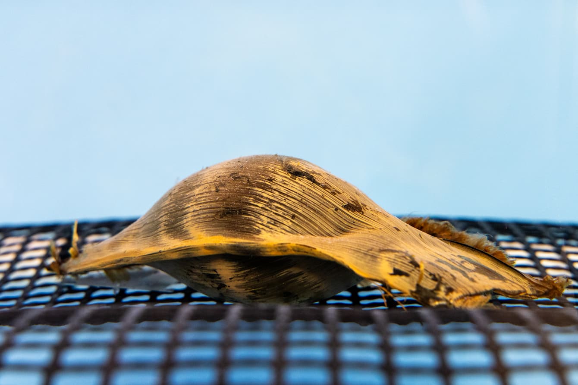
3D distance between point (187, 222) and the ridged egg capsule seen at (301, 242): 0.026 m
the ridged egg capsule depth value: 0.147 m
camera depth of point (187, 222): 0.158 m
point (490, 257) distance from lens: 0.164 m
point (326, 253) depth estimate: 0.145 m
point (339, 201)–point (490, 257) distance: 0.035 m
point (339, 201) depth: 0.159 m
